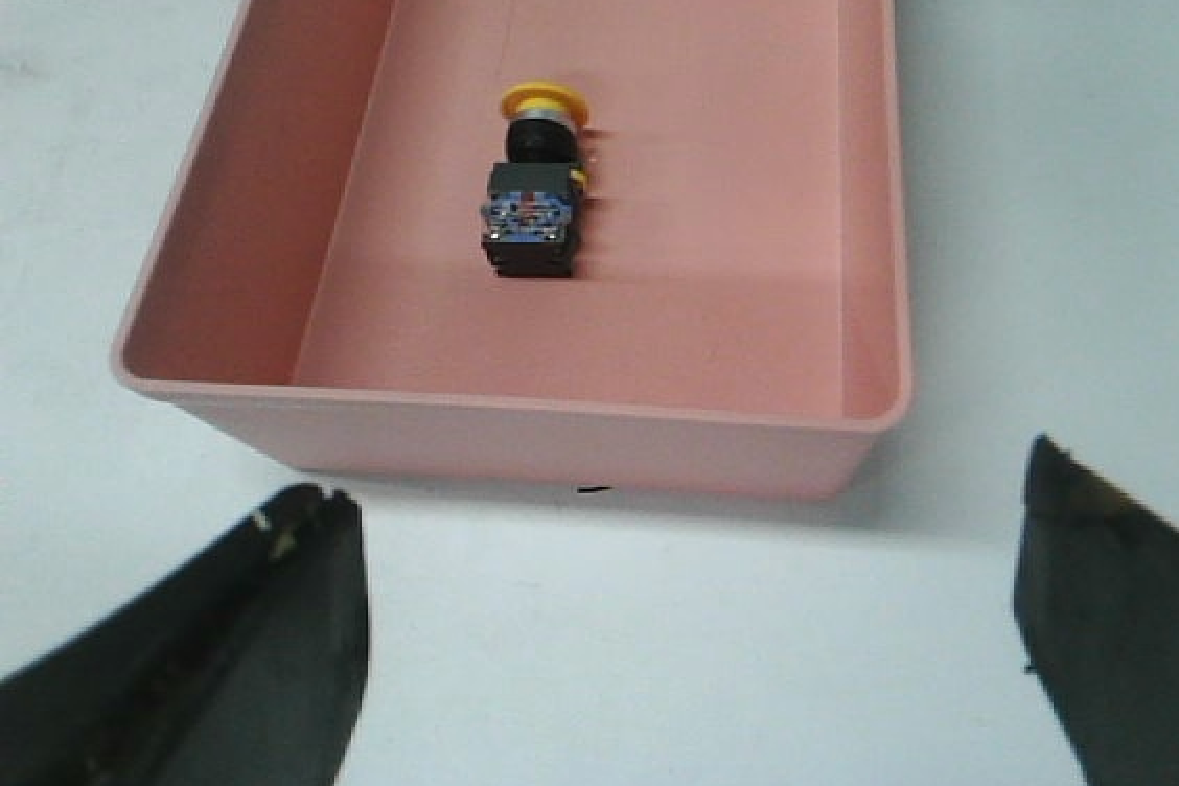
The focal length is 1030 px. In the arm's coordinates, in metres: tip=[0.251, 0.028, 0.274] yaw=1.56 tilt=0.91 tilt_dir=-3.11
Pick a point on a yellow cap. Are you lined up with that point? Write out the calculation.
Yellow cap: pixel (532, 95)
Going straight down, the gripper lands at: (737, 784)
Gap right in the picture ≈ -0.072 m
Gap up in the picture ≈ 0.257 m
Picture right, in the arm's axes = (cos(yaw), sin(yaw)) = (cos(1.56), sin(1.56)) = (0.011, 1.000)
Picture up, in the arm's axes = (-sin(yaw), cos(yaw)) = (-1.000, 0.011)
Move = gap right × picture right + gap up × picture up = -0.072 × (0.011, 1.000) + 0.257 × (-1.000, 0.011) = (-0.258, -0.069) m
Target = tip + move = (0.251, 0.028) + (-0.258, -0.069) = (-0.007, -0.041) m
Length of the move = √((-0.258)² + (-0.069)²) = 0.267 m
Lined up (within 0.02 m)? 0.267 ≥ 0.02, so no
